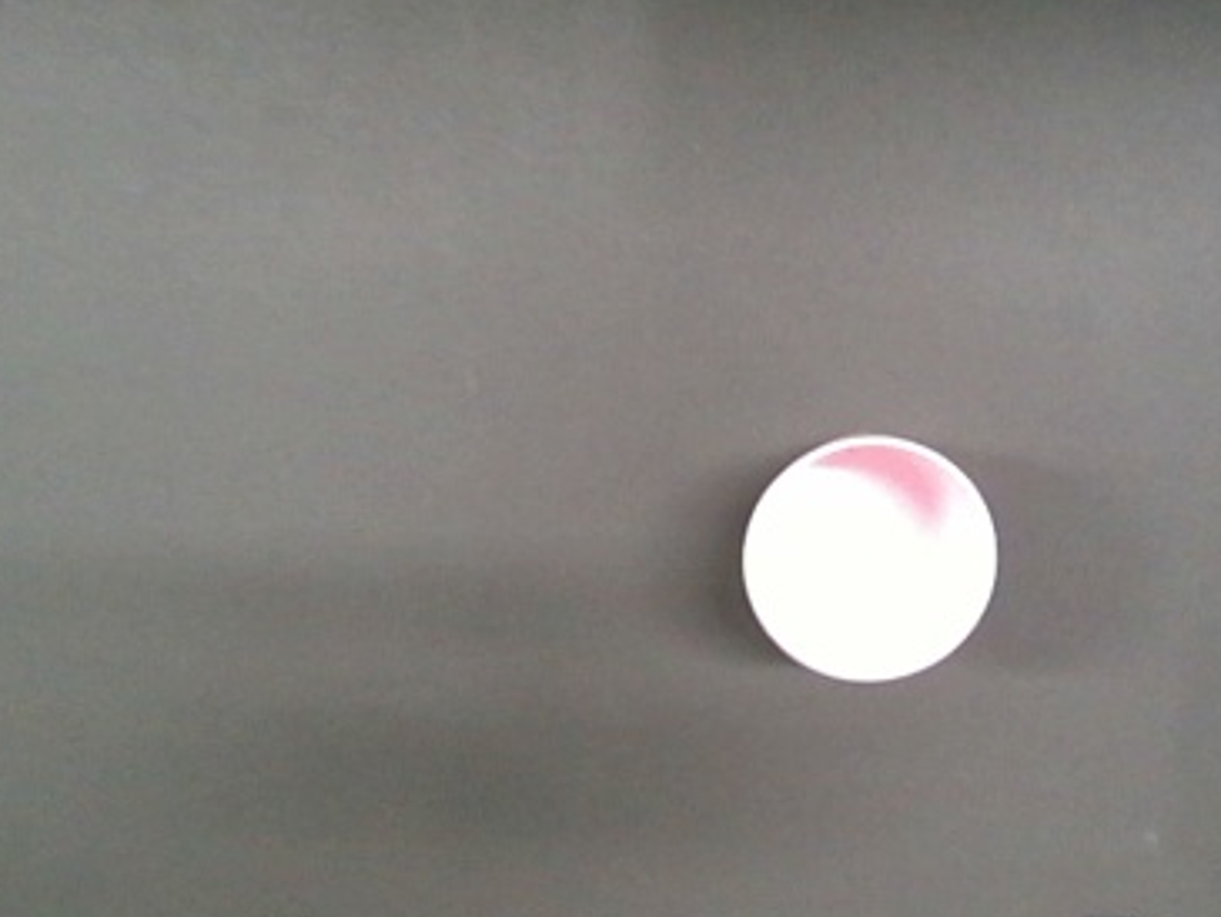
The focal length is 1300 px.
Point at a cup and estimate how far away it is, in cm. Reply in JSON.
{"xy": [871, 563], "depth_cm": 47.0}
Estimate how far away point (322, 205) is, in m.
0.473
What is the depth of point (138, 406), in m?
0.489
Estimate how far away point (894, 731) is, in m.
0.493
